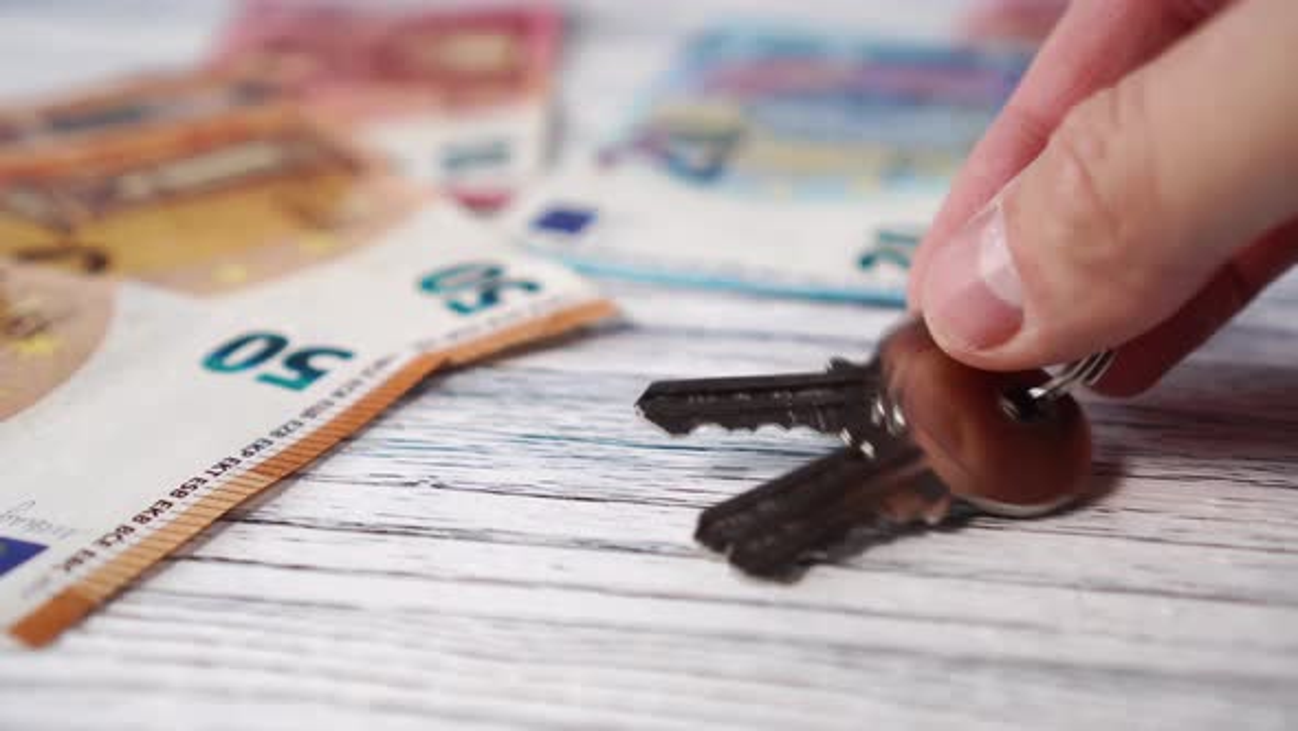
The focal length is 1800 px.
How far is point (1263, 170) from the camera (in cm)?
18.8
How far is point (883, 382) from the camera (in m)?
0.23
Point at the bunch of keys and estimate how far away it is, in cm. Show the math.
Position in the image: (887, 448)
Edges: (645, 417), (1085, 426)
Size in pixels = √((1085 - 645)² + (426 - 417)²) = 440 px
Physical size ≈ 5.3 cm
Depth = focal length · physical size / size in pixels = 1800 · 5.3 / 440 = 21.7 cm
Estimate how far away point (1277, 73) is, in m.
0.18
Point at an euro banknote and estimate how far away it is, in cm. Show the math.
Position in the image: (775, 164)
Edges: (511, 234), (1017, 80)
Size in pixels = √((1017 - 511)² + (234 - 80)²) = 529 px
Physical size ≈ 9.1 cm
Depth = focal length · physical size / size in pixels = 1800 · 9.1 / 529 = 31.0 cm
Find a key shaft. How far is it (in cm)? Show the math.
Position in the image: (766, 401)
Edges: (636, 406), (872, 395)
Size in pixels = √((872 - 636)² + (406 - 395)²) = 236 px
Physical size ≈ 2.9 cm
Depth = focal length · physical size / size in pixels = 1800 · 2.9 / 236 = 22.1 cm
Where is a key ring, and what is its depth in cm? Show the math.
Position in the image: (1057, 386)
Edges: (1006, 412), (1114, 355)
Size in pixels = √((1114 - 1006)² + (412 - 355)²) = 122 px
Physical size ≈ 1.5 cm
Depth = focal length · physical size / size in pixels = 1800 · 1.5 / 122 = 22.1 cm
